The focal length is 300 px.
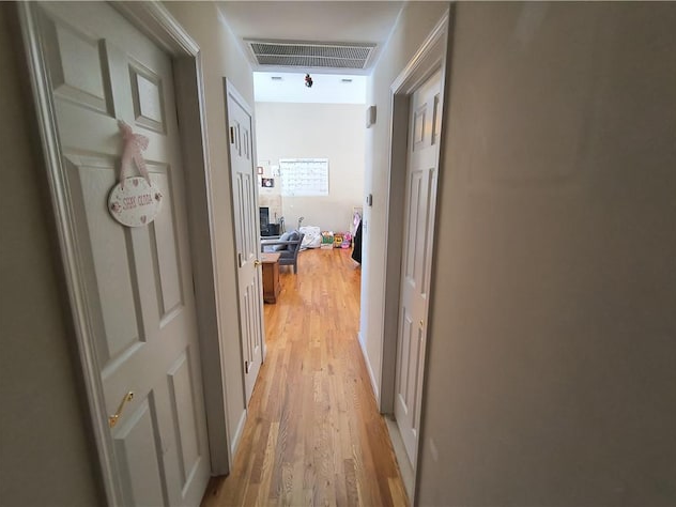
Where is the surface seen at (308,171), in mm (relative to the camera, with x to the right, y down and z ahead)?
(-672, -1862, 6935)

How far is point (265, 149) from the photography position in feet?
22.0

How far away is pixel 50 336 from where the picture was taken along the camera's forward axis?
599 millimetres

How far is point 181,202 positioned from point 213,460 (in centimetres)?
134

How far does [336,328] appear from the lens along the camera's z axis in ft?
10.6

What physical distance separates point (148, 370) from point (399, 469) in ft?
4.69

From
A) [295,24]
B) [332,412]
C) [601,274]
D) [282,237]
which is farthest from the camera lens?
[282,237]

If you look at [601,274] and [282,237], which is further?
[282,237]

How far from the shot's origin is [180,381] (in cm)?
125

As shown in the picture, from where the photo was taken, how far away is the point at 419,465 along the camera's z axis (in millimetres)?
1319

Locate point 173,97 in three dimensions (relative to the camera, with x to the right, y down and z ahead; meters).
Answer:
(-0.64, -0.61, 1.18)

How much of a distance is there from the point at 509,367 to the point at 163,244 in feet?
3.75

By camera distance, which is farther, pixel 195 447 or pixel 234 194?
pixel 234 194

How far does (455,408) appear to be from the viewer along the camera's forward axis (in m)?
1.00

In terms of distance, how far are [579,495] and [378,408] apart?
1703mm

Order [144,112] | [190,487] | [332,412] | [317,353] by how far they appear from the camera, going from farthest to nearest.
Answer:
1. [317,353]
2. [332,412]
3. [190,487]
4. [144,112]

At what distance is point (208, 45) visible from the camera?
4.36ft

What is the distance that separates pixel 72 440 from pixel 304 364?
2.06 meters

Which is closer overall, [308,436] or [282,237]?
[308,436]

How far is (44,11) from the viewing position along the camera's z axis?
62cm

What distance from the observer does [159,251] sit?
107cm

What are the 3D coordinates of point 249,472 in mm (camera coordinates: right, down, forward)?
(-480, 1188, 1653)

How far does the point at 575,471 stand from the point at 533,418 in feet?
0.36
